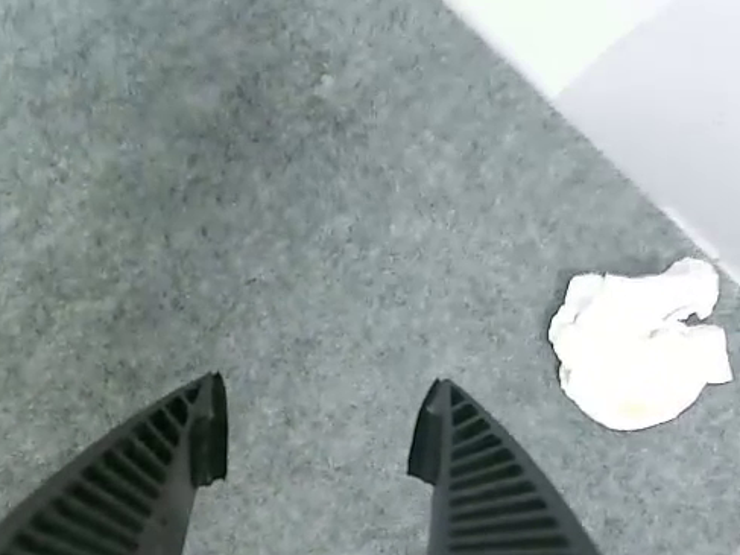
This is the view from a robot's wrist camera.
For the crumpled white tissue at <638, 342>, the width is 3 inches.
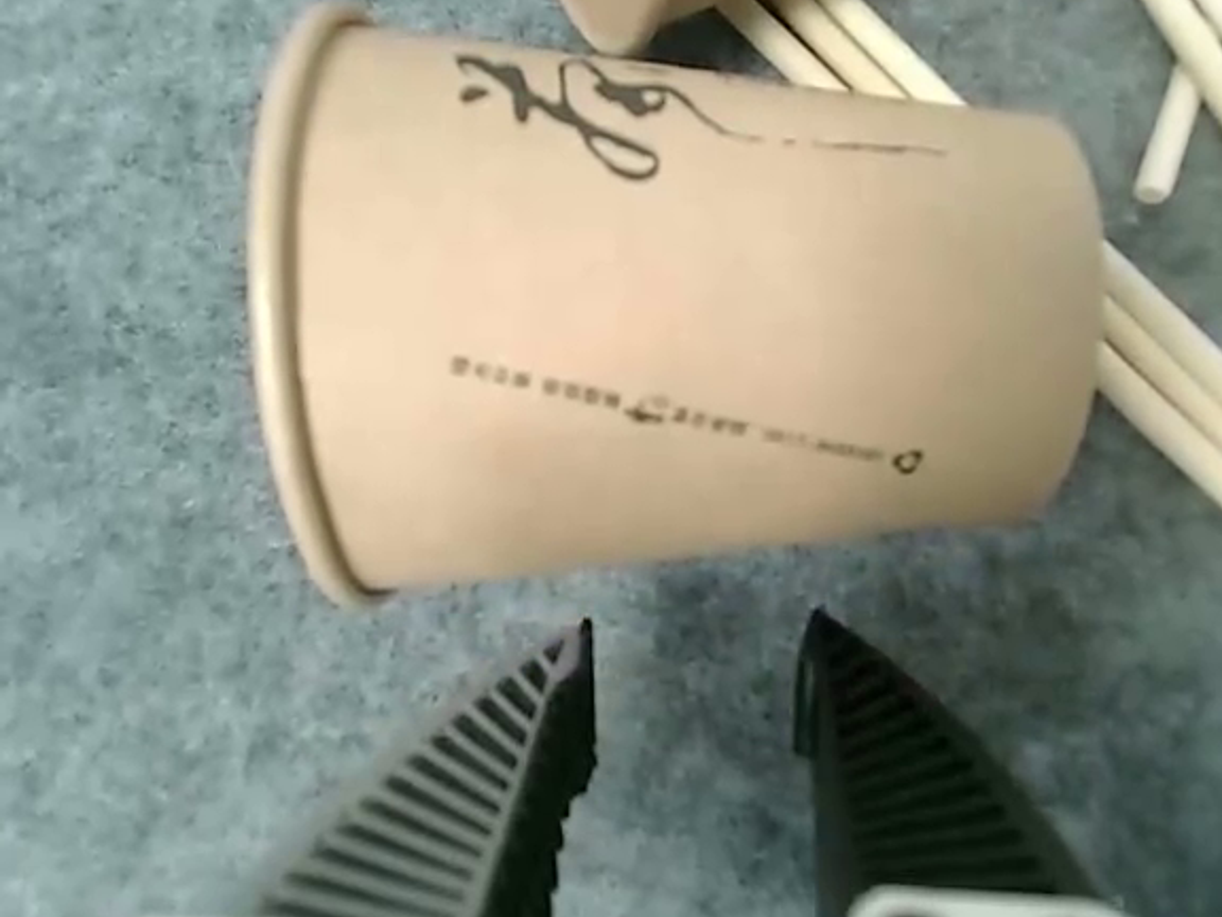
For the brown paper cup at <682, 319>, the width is 2 inches.
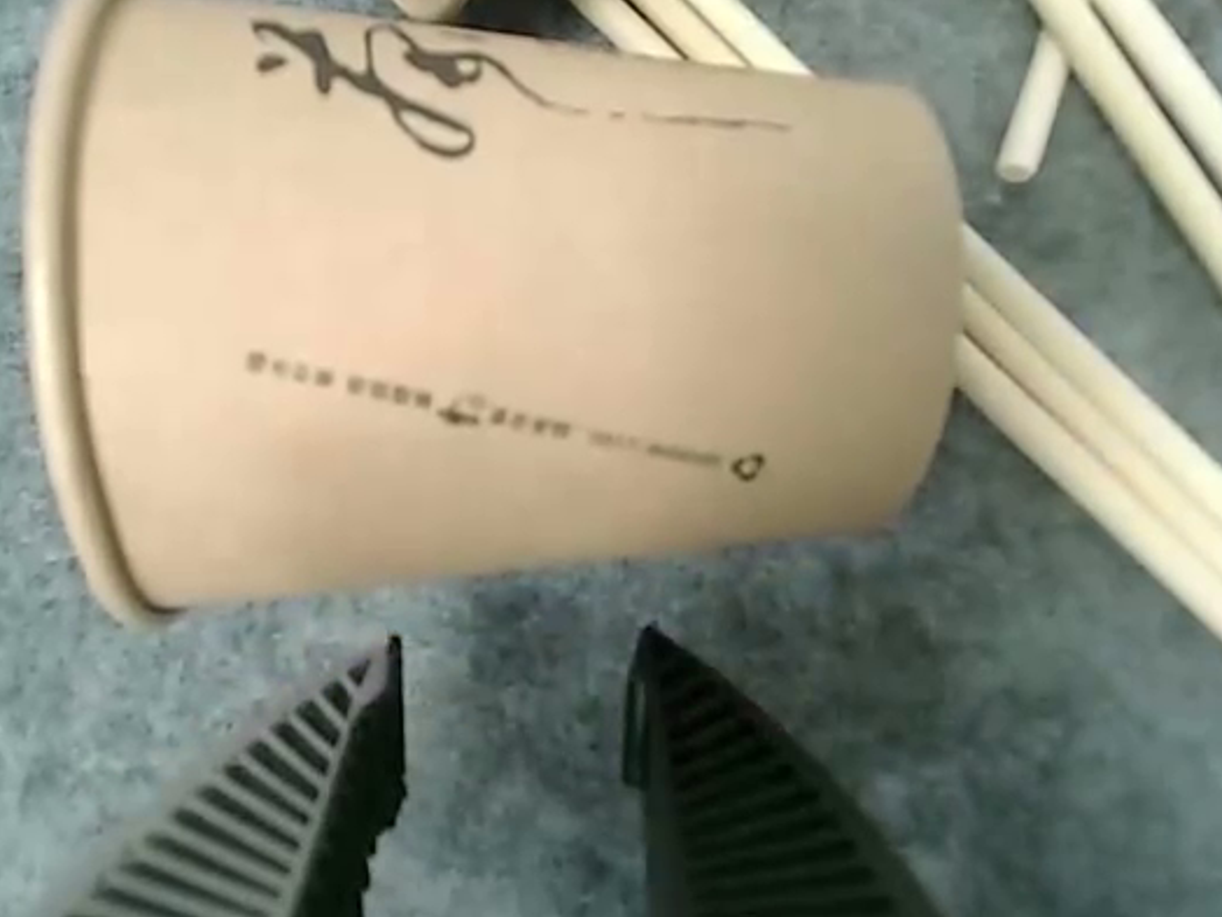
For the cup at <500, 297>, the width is 2 inches.
